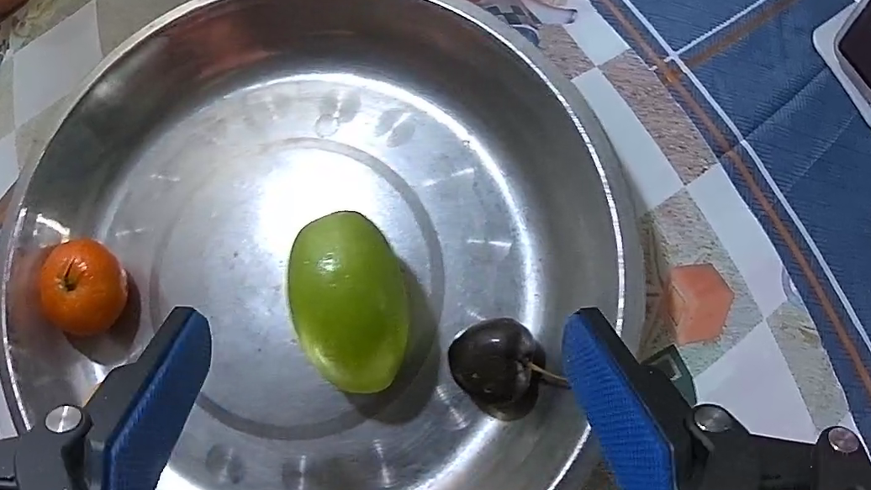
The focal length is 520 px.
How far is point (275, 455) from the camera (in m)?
0.159
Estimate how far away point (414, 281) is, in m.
0.178
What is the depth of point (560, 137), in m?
0.163
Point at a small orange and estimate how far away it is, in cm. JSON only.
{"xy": [83, 286], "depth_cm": 16.4}
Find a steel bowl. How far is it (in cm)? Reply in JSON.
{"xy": [604, 154], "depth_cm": 15.1}
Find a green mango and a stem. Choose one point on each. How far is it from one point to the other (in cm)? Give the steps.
Green mango: at (350, 301), depth ≈ 14.4 cm
Stem: at (550, 376), depth ≈ 14.7 cm
Difference across the image ≈ 6.8 cm
Depth difference = 14.7 - 14.4 = 0.3 cm
Distance = √(difference across the image² + depth difference²) = √(6.8² + 0.3²) = 6.8 cm
